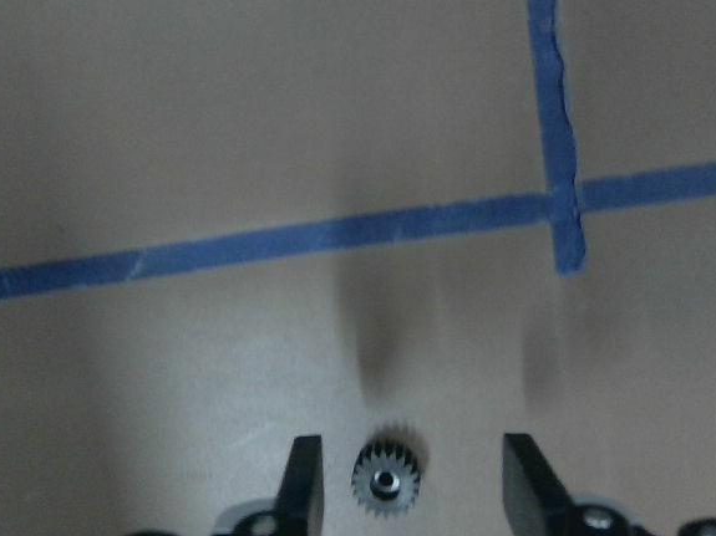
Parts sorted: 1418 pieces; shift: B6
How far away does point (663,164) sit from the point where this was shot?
17.4 centimetres or so.
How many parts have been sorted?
1418 pieces have been sorted.
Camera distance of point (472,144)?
That's 18.0 centimetres.
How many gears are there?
There is one gear.
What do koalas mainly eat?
Eucalyptus leaves
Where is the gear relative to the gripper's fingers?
Between them
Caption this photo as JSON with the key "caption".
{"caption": "A small toothed gear on a plain surface marked with crossing blue tape"}
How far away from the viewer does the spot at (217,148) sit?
The camera is 18.8 centimetres from the spot at (217,148).
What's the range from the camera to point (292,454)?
Looks like 14.5 centimetres.
